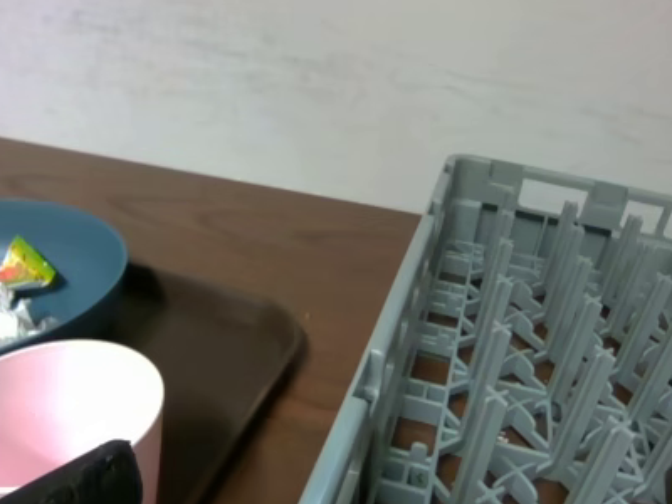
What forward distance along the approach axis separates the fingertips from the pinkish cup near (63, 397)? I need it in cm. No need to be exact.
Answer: I'd say 11 cm.
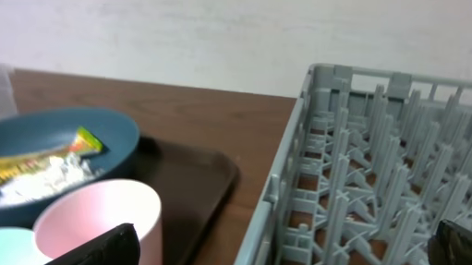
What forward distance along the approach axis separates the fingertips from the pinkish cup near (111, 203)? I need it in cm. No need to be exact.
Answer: I'd say 12 cm.
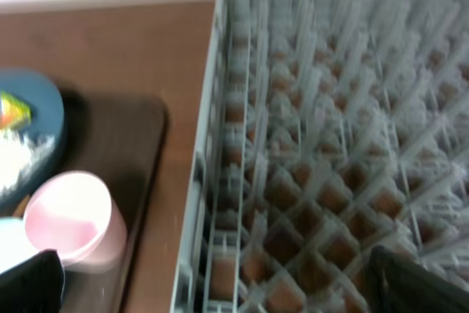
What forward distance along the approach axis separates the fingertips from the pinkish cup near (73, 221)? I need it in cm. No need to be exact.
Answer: I'd say 17 cm.
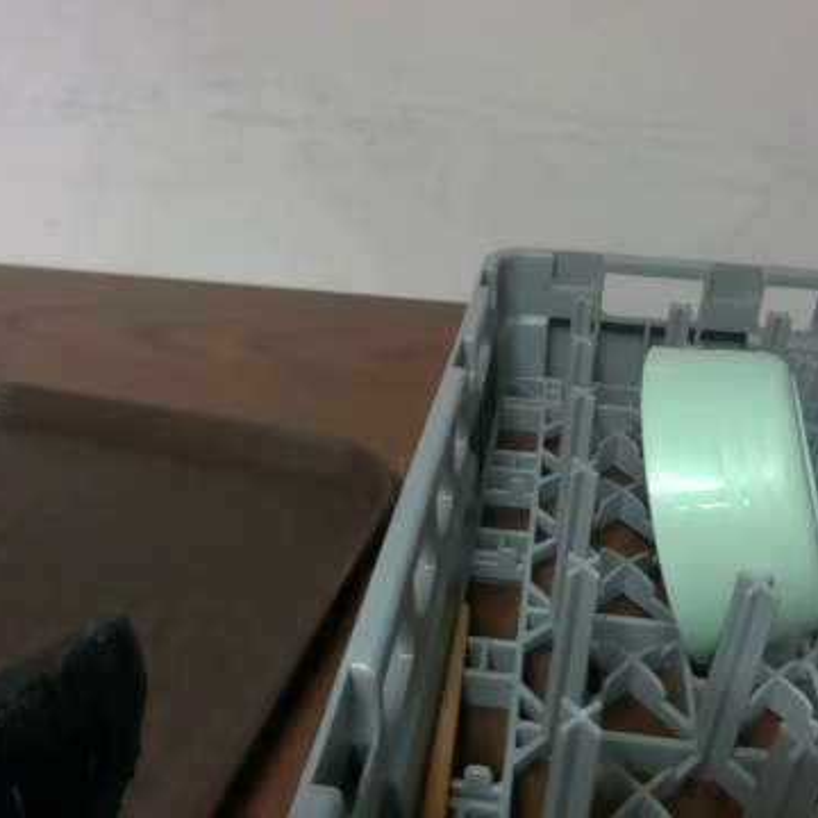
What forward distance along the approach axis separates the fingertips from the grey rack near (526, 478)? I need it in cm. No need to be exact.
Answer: I'd say 27 cm.
